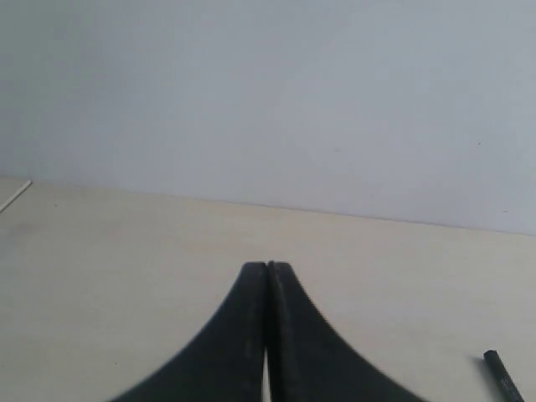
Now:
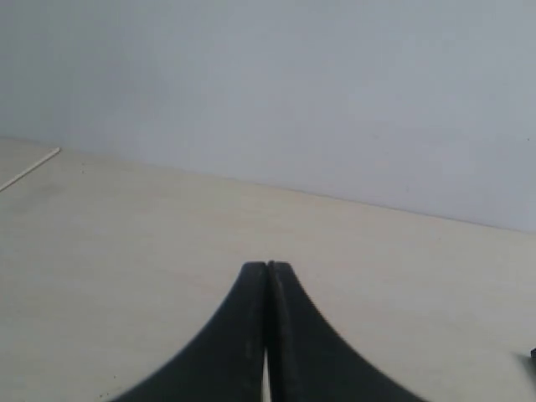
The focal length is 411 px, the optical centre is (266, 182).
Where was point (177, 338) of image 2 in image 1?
hidden
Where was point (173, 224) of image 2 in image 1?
[150, 254]
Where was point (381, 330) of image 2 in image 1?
hidden
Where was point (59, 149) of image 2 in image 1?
[31, 182]
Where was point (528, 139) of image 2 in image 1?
[478, 147]
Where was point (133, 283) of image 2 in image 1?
[114, 322]
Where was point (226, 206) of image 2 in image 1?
[200, 230]
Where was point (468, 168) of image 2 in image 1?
[426, 177]
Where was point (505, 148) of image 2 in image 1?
[458, 157]
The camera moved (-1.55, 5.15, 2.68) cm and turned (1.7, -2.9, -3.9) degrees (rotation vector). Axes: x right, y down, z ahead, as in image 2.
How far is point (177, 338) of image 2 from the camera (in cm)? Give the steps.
Same point in image 1: hidden, so can't triangulate
Depth by eye ≈ 38.6 cm
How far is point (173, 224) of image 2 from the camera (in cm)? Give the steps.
Same point in image 1: (150, 254)
Lens distortion: small
Corrected for the turn = (150, 254) rotated by (-1.7, 2.9, 3.9) degrees = (167, 258)
Shift in y = 258 − 224 = 34 px
Pixels from centre = 258 − 182 = 76 px
Depth = (focal length × move down − pixels from centre × move ahead) ÷ shift = (411 × 5.15 − 76 × 2.68) ÷ 34 = (2116.65 − 203.68) ÷ 34 = 1912.97 ÷ 34 = 56.3 cm
